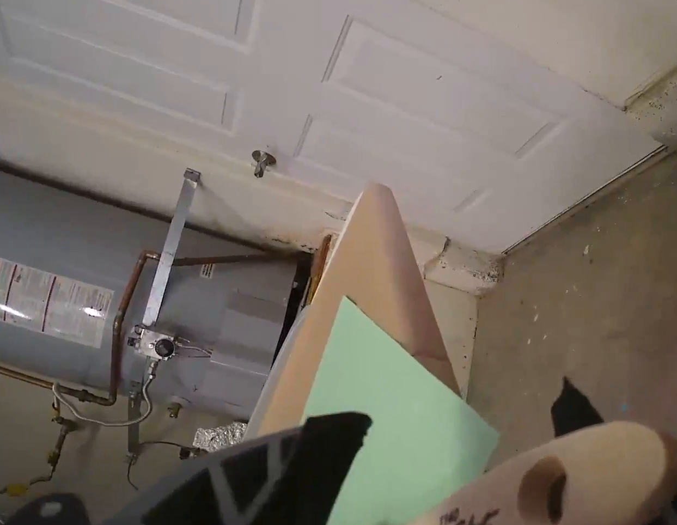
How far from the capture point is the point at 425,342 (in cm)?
20.0

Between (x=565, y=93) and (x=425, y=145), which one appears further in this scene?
(x=425, y=145)

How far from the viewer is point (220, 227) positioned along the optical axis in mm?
2037

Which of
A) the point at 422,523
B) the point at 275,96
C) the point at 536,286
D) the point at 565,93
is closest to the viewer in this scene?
the point at 422,523

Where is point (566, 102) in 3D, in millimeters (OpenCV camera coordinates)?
(477, -352, 1070)

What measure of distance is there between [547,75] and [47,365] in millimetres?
1693

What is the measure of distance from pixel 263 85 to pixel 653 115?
0.885 m

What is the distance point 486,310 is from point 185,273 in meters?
1.002

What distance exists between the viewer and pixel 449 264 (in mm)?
1781

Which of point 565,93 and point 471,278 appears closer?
point 565,93

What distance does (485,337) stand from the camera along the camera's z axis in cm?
174.2

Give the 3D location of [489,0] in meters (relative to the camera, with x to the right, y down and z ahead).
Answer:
(0.251, -0.462, 0.883)

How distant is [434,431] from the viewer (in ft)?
0.483

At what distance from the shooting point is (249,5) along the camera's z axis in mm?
1096

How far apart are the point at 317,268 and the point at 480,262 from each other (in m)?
0.566

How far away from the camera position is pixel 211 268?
6.000 feet

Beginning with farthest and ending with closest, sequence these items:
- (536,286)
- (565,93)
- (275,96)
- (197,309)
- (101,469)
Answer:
(101,469) → (197,309) → (536,286) → (275,96) → (565,93)

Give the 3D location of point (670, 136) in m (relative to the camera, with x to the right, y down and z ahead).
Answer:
(0.665, -0.266, 0.966)

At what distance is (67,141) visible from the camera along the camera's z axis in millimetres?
1731

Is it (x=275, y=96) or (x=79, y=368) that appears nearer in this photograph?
(x=275, y=96)

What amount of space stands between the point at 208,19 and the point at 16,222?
1.024 metres

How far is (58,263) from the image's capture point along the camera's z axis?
1.721 meters

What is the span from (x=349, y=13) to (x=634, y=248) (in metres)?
0.814
